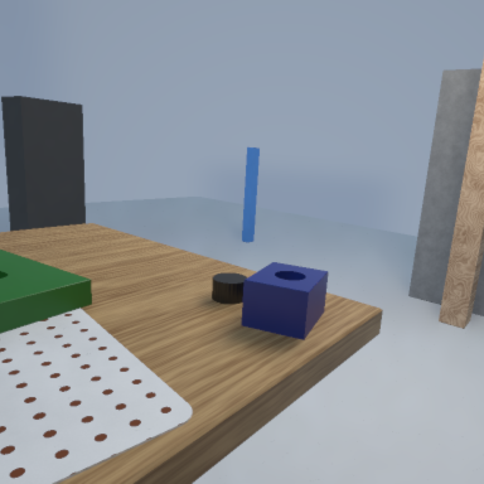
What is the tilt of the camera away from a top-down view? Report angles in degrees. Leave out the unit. 77
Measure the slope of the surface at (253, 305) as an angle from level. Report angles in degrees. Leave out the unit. 90
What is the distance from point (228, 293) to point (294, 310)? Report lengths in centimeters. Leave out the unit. 8.3
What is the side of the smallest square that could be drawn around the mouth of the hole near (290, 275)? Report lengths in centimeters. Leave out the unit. 2.7
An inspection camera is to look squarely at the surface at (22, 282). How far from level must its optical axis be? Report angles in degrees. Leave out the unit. 90
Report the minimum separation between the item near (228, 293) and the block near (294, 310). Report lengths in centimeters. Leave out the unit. 2.0
